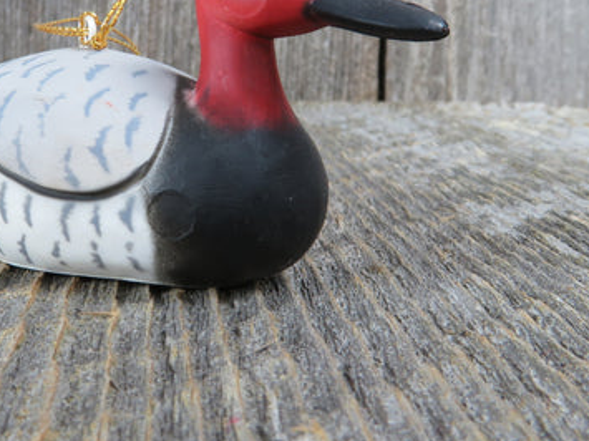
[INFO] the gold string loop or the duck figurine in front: the duck figurine
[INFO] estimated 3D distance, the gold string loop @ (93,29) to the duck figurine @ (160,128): 1.4 inches
